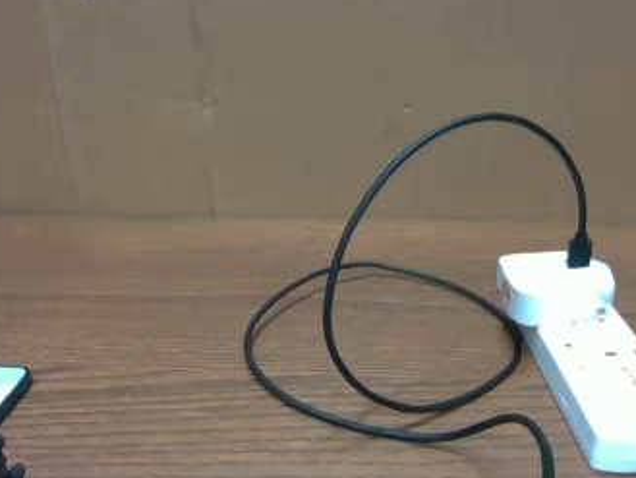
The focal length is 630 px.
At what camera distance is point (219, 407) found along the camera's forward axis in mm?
385

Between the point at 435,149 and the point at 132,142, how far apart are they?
11.78 inches

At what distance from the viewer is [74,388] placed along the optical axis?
1.333ft

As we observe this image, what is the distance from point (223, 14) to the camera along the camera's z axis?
56.8 cm

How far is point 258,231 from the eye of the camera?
2.020 ft

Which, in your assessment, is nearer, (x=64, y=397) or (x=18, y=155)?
(x=64, y=397)

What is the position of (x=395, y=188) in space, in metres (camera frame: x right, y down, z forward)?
(0.077, -0.050, 0.622)

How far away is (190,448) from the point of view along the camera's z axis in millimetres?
353

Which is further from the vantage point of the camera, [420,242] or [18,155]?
[18,155]

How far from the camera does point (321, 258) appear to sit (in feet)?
1.834

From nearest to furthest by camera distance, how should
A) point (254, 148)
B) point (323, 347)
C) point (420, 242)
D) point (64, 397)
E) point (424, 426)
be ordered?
point (424, 426), point (64, 397), point (323, 347), point (420, 242), point (254, 148)

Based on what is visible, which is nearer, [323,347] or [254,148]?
[323,347]

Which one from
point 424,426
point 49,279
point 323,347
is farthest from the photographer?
point 49,279

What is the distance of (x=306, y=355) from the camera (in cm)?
42.9

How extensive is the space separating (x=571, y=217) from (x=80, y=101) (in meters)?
0.495

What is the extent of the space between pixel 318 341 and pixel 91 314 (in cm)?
18.0

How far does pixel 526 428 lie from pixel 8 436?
11.81 inches

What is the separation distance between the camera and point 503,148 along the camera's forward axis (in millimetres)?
592

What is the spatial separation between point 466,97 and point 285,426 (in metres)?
0.355

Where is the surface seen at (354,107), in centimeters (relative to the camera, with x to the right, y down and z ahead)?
(3.5, -12.3, 59.2)

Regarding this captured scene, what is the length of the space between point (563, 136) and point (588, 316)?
24.0 cm

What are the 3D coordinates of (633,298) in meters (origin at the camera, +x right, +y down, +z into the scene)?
(0.246, 0.047, 0.480)

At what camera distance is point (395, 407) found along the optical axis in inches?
14.76
